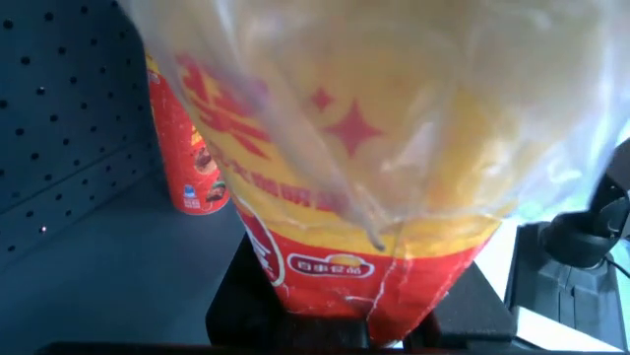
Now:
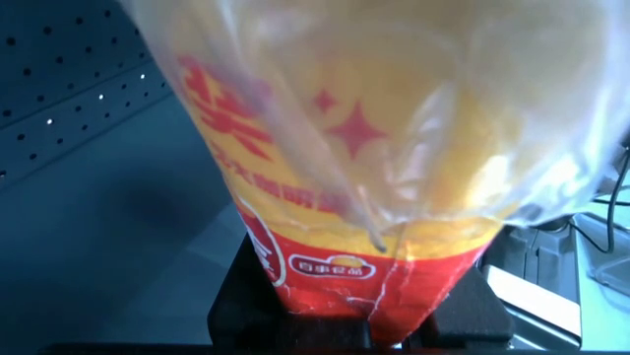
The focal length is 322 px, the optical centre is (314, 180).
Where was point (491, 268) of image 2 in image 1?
[520, 309]
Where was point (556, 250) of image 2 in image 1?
[594, 290]
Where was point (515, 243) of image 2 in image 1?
[546, 281]
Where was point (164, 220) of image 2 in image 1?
[182, 268]
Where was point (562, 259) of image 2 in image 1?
[605, 300]
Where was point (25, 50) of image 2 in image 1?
[65, 123]
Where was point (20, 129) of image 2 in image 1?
[58, 189]
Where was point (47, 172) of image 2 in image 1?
[80, 225]
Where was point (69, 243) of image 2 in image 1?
[94, 292]
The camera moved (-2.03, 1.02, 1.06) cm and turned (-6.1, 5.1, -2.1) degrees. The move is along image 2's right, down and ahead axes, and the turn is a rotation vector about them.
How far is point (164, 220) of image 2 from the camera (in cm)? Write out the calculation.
In image 1: (182, 268)
Lens distortion: small
Corrected for the turn = (182, 268) rotated by (6.1, -5.1, 2.1) degrees = (148, 229)
Parallax in x = 148 - 164 = -16 px
Pixels from centre = 148 - 314 = -166 px
Depth = (focal length · move right - pixels from centre · move ahead) / parallax = (322 · (-2.03) - (-166) · 1.06) / (-16) = (-653.66 - (-175.96)) / (-16) = -477.7 / (-16) = 29.9 cm
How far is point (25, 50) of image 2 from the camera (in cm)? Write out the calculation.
In image 1: (65, 123)
Lens distortion: small
Corrected for the turn = (65, 123) rotated by (6.1, -5.1, 2.1) degrees = (11, 70)
Parallax in y = 70 - 50 = 20 px
Pixels from centre = 70 - 180 = -110 px
Depth = (focal length · move down - pixels from centre · move ahead) / parallax = (322 · 1.02 - (-110) · 1.06) / 20 = (328.44 - (-116.6)) / 20 = 445.04 / 20 = 22.3 cm
